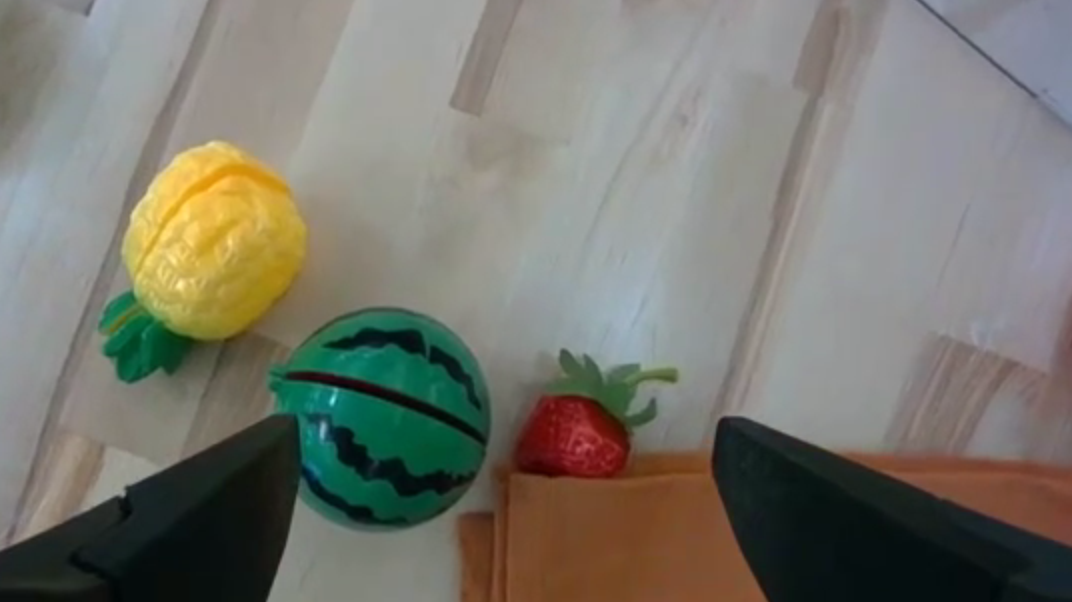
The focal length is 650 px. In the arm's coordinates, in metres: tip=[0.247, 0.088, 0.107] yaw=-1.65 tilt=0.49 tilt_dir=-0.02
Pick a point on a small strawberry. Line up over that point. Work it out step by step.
Small strawberry: pixel (577, 429)
Where the gripper would land: (497, 433)
Gap right in the picture ~ 0.023 m
Gap up in the picture ~ 0.002 m
Picture right, in the arm's axes = (cos(yaw), sin(yaw)) = (cos(-1.65), sin(-1.65)) = (-0.079, -0.997)
Picture up, in the arm's axes = (-sin(yaw), cos(yaw)) = (0.997, -0.079)
Move = gap right * picture right + gap up * picture up = 0.023 * (-0.079, -0.997) + 0.002 * (0.997, -0.079) = (0.000, -0.023) m
New position = tip + move = (0.247, 0.088) + (0.000, -0.023) = (0.247, 0.065) m
Length of the move = sqrt(0.000**2 + (-0.023)**2) = 0.023 m
Already lined up (within 0.02 m)? 0.023 >= 0.02, so no
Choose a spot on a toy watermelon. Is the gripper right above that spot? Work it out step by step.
Toy watermelon: pixel (387, 415)
Where the gripper would land: (497, 433)
Gap right in the picture ~ -0.029 m
Gap up in the picture ~ 0.006 m
Picture right, in the arm's axes = (cos(yaw), sin(yaw)) = (cos(-1.65), sin(-1.65)) = (-0.079, -0.997)
Picture up, in the arm's axes = (-sin(yaw), cos(yaw)) = (0.997, -0.079)
Move = gap right * picture right + gap up * picture up = -0.029 * (-0.079, -0.997) + 0.006 * (0.997, -0.079) = (0.008, 0.028) m
New position = tip + move = (0.247, 0.088) + (0.008, 0.028) = (0.255, 0.116) m
Length of the move = sqrt(0.008**2 + 0.028**2) = 0.029 m
Lined up (within 0.02 m)? 0.029 >= 0.02, so no
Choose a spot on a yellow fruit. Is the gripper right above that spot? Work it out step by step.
Yellow fruit: pixel (217, 245)
Where the gripper would land: (497, 433)
Gap right in the picture ~ -0.076 m
Gap up in the picture ~ 0.052 m
Picture right, in the arm's axes = (cos(yaw), sin(yaw)) = (cos(-1.65), sin(-1.65)) = (-0.079, -0.997)
Picture up, in the arm's axes = (-sin(yaw), cos(yaw)) = (0.997, -0.079)
Move = gap right * picture right + gap up * picture up = -0.076 * (-0.079, -0.997) + 0.052 * (0.997, -0.079) = (0.058, 0.072) m
New position = tip + move = (0.247, 0.088) + (0.058, 0.072) = (0.305, 0.160) m
Length of the move = sqrt(0.058**2 + 0.072**2) = 0.092 m
Lined up (within 0.02 m)? 0.092 >= 0.02, so no
